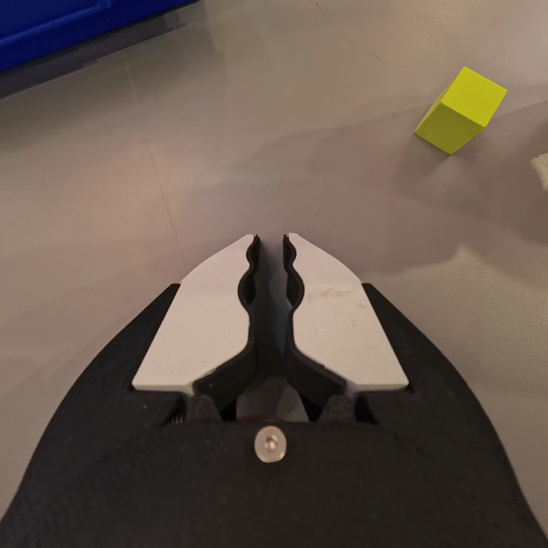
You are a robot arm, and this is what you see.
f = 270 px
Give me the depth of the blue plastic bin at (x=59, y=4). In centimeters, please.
12.2 cm

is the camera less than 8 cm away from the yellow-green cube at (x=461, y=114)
no

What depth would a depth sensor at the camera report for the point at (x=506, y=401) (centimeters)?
13.9 cm

